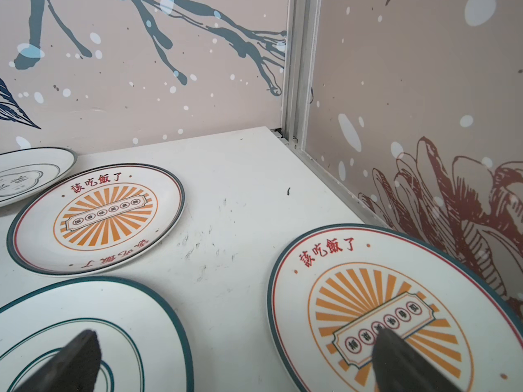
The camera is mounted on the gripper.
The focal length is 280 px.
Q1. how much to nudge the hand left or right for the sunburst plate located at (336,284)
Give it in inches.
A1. Right: 3.5in.

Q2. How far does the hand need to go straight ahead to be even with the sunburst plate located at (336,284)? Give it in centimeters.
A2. 11.6cm.

